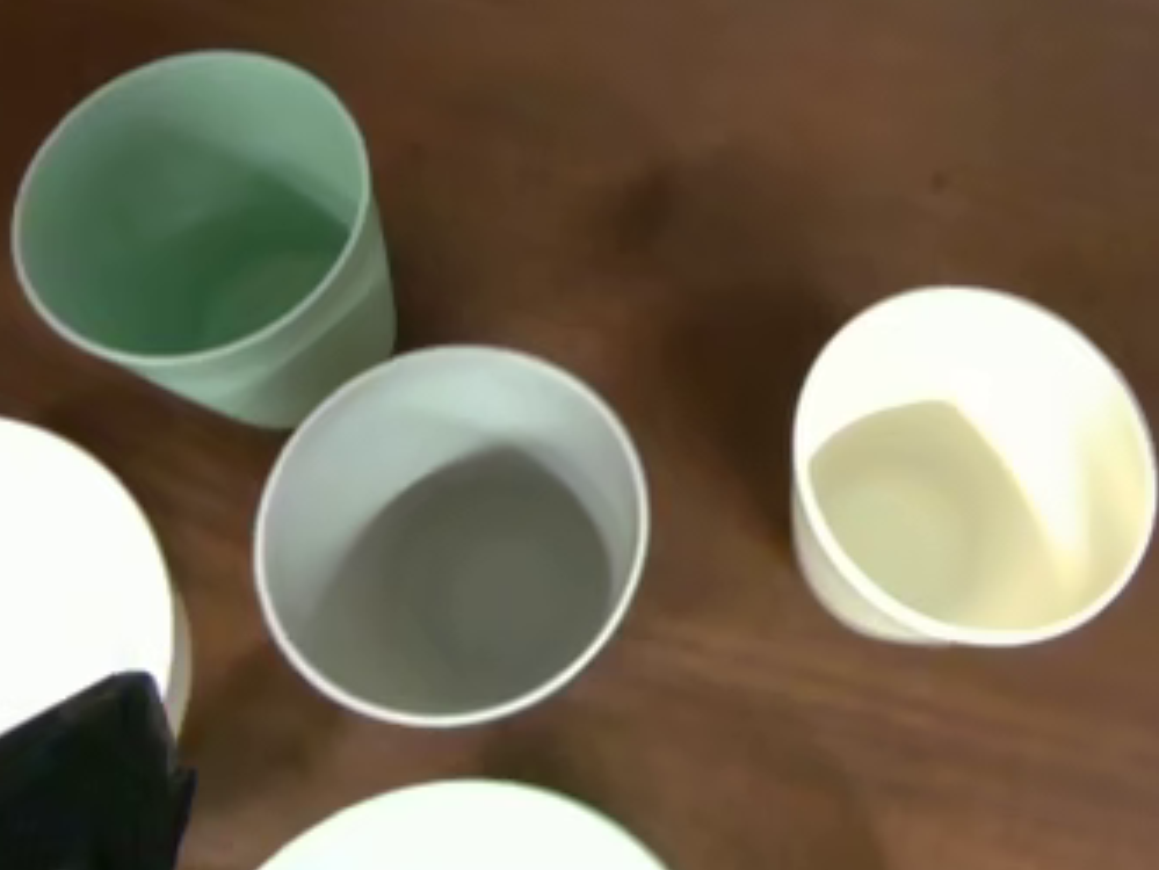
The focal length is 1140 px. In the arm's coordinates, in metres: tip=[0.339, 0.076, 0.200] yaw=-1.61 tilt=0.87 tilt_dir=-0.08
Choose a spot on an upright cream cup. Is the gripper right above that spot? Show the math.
Upright cream cup: at (972, 468)
Where the gripper would land: (677, 797)
Gap right in the picture ~ 0.080 m
Gap up in the picture ~ 0.085 m
Picture right, in the arm's axes = (cos(yaw), sin(yaw)) = (cos(-1.61), sin(-1.61)) = (-0.039, -0.999)
Picture up, in the arm's axes = (-sin(yaw), cos(yaw)) = (0.999, -0.039)
Move = gap right * picture right + gap up * picture up = 0.080 * (-0.039, -0.999) + 0.085 * (0.999, -0.039) = (0.082, -0.083) m
New position = tip + move = (0.339, 0.076) + (0.082, -0.083) = (0.421, -0.007) m
Length of the move = sqrt(0.082**2 + (-0.083)**2) = 0.117 m
Lined up (within 0.02 m)? 0.117 >= 0.02, so no
